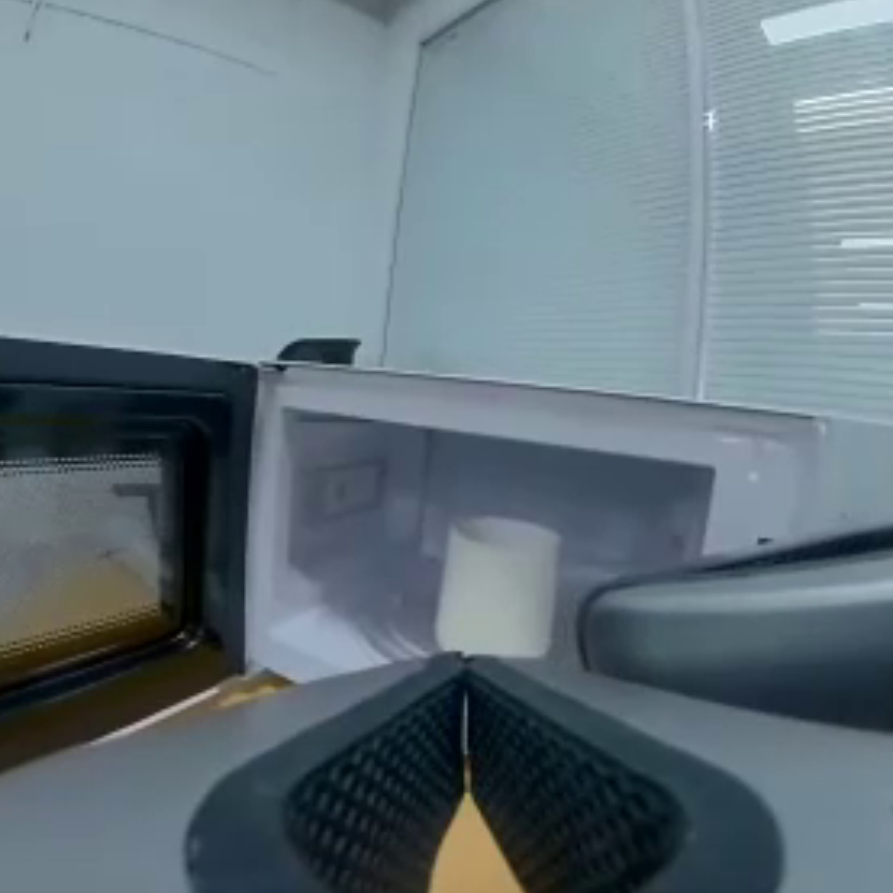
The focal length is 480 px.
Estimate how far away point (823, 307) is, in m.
0.78
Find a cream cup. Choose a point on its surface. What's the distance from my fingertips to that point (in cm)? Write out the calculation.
Where the fingertips would meet: at (497, 632), depth ≈ 11.0 cm
Cream cup: at (501, 581), depth ≈ 32.1 cm
Forward = object depth - fingertip depth = 32.1 - 11.0 = 21.1 cm
Right of the fingertips ≈ 1.8 cm
Down from the fingertips ≈ 6.5 cm
Total distance = sqrt(forward^2 + right^2 + down^2) = sqrt(21.1^2 + 1.8^2 + 6.5^2) = 22.2 cm
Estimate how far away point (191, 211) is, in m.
1.56
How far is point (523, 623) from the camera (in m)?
0.32
